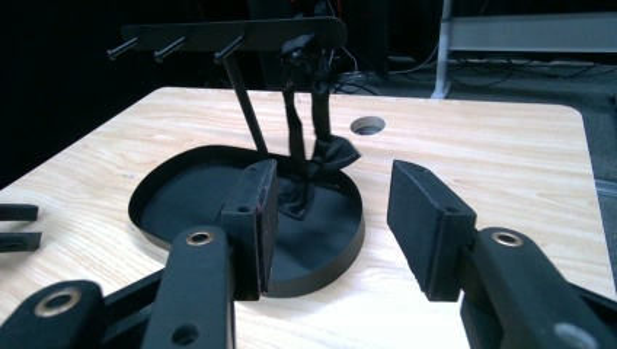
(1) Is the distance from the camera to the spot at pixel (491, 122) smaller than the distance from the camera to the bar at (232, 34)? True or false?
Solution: False
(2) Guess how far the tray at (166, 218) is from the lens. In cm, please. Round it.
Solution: Approximately 39 centimetres.
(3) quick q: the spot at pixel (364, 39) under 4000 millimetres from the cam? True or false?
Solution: True
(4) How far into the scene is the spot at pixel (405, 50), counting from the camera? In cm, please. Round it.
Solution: Approximately 200 centimetres.
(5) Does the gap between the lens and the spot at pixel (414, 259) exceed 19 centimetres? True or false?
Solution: False
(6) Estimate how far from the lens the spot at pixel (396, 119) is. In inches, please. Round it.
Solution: Looks like 18 inches.
